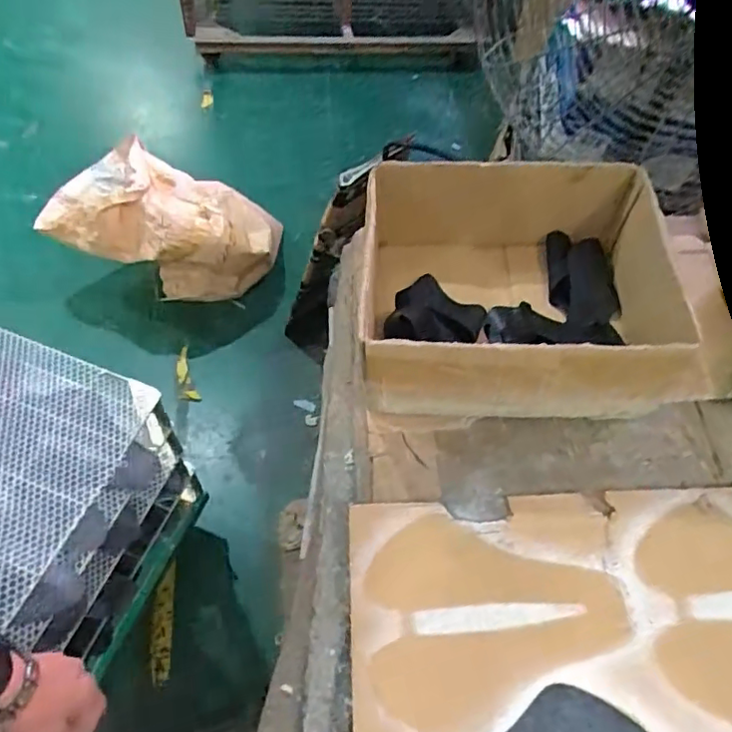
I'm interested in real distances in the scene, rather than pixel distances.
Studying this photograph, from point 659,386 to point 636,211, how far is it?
23.2 centimetres

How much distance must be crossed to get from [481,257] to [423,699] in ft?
1.711

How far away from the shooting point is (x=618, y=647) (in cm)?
54.2

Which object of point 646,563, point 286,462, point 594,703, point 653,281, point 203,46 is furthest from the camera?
point 203,46

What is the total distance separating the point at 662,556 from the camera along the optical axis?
579 mm

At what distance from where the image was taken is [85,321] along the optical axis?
1743mm

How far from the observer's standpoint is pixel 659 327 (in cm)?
59.9

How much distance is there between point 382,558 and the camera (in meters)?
0.571

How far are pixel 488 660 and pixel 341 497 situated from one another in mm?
217

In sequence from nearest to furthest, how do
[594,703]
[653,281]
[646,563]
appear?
[594,703]
[646,563]
[653,281]

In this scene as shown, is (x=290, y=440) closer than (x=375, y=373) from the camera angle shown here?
No

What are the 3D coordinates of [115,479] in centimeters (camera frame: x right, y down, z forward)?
(-39.1, 17.6, 90.8)

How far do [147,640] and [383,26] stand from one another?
2527 mm

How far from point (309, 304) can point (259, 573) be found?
2.247 feet

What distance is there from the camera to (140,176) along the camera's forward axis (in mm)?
1484

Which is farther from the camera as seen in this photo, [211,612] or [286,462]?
[286,462]

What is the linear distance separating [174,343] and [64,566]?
99.1 cm

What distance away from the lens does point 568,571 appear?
0.574 meters

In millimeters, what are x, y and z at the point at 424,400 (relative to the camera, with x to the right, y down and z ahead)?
(63, 37, 632)

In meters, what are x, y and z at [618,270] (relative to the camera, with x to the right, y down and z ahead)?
(0.314, -0.118, 0.724)

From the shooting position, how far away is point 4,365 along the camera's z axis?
0.951m

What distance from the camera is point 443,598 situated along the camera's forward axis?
55.9 cm

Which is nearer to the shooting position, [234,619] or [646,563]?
[646,563]
